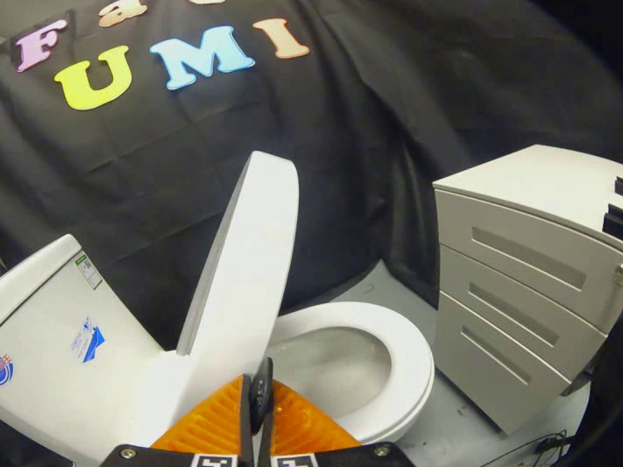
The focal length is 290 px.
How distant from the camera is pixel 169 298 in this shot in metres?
0.99

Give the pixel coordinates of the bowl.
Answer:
[384,362]

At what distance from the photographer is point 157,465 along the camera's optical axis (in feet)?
0.15

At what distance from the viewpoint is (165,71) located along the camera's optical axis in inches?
32.18

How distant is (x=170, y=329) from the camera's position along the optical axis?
3.337 feet

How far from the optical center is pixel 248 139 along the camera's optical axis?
39.35 inches

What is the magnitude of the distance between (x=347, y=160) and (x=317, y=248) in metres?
0.45

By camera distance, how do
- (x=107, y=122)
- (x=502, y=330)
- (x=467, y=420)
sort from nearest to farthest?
(x=502, y=330)
(x=467, y=420)
(x=107, y=122)

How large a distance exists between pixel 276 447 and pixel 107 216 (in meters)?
1.05

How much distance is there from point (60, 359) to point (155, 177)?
817 millimetres

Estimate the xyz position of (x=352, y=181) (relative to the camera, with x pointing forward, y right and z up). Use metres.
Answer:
(1.216, 0.182, 0.256)

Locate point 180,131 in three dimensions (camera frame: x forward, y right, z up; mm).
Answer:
(891, -448, 431)

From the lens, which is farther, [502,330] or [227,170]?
[227,170]

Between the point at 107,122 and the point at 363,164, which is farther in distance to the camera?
the point at 363,164

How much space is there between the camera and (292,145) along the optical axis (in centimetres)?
107.3

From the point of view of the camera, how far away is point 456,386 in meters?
0.57

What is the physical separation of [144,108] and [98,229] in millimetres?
541

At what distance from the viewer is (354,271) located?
4.311ft
